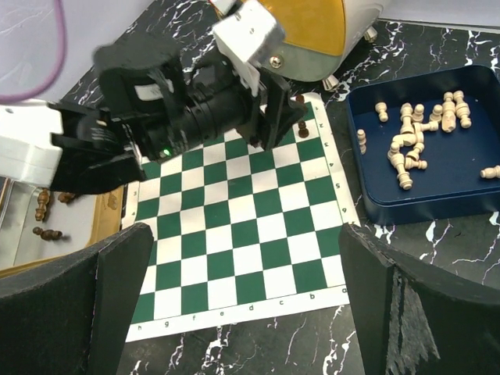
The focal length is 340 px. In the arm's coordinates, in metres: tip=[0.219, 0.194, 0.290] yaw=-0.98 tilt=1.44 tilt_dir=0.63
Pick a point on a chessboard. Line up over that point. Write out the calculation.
Chessboard: at (244, 208)
Going straight down, the gripper lands at: (318, 334)
Gap right in the image ≈ -0.085 m
Gap up in the image ≈ 0.168 m
Image right, in the arm's axes = (cos(yaw), sin(yaw)) = (cos(-0.98), sin(-0.98)) = (0.557, -0.830)
Image up, in the arm's axes = (-sin(yaw), cos(yaw)) = (0.830, 0.557)
Move = gap right × image right + gap up × image up = -0.085 × (0.557, -0.830) + 0.168 × (0.830, 0.557) = (0.092, 0.164) m
Target = tip + move = (0.219, 0.194) + (0.092, 0.164) = (0.311, 0.358) m
Length of the move = √(0.092² + 0.164²) = 0.188 m
Lined up before moving (within 0.02 m)? 0.188 ≥ 0.02, so no
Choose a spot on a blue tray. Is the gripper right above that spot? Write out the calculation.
Blue tray: at (410, 207)
Going straight down, the gripper lands at: (318, 334)
Gap right in the image ≈ 0.119 m
Gap up in the image ≈ 0.119 m
Image right, in the arm's axes = (cos(yaw), sin(yaw)) = (cos(-0.98), sin(-0.98)) = (0.557, -0.830)
Image up, in the arm's axes = (-sin(yaw), cos(yaw)) = (0.830, 0.557)
Move = gap right × image right + gap up × image up = 0.119 × (0.557, -0.830) + 0.119 × (0.830, 0.557) = (0.165, -0.032) m
Target = tip + move = (0.219, 0.194) + (0.165, -0.032) = (0.384, 0.162) m
Length of the move = √(0.165² + (-0.032)²) = 0.168 m
Lined up (within 0.02 m)? 0.168 ≥ 0.02, so no
